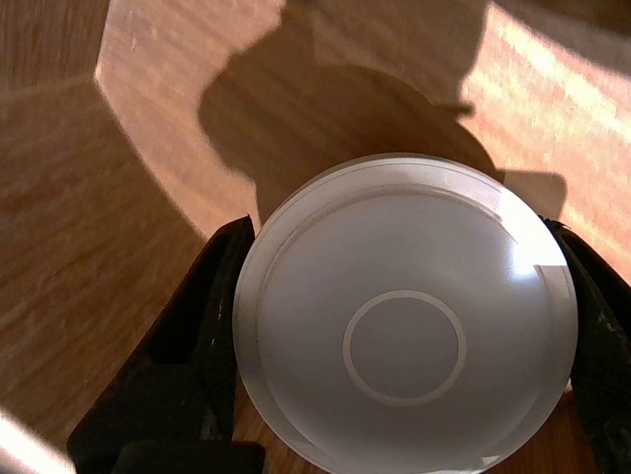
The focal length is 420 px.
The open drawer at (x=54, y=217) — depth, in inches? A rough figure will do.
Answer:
~6 in
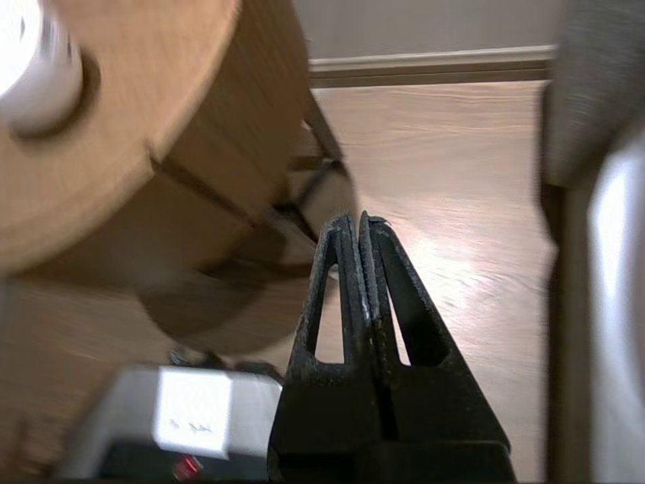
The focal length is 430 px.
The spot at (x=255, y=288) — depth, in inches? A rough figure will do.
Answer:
~33 in
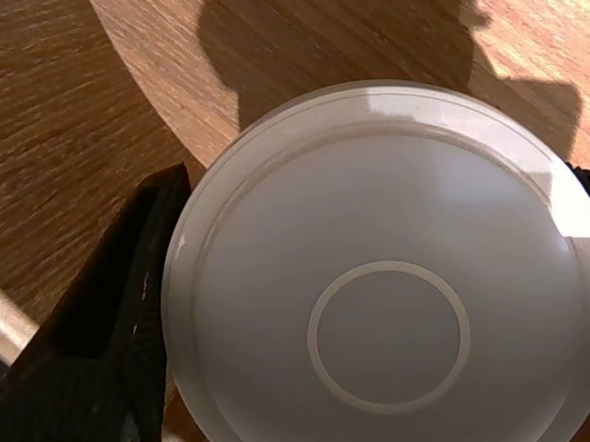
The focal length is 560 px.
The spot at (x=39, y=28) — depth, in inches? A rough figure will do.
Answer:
~8 in
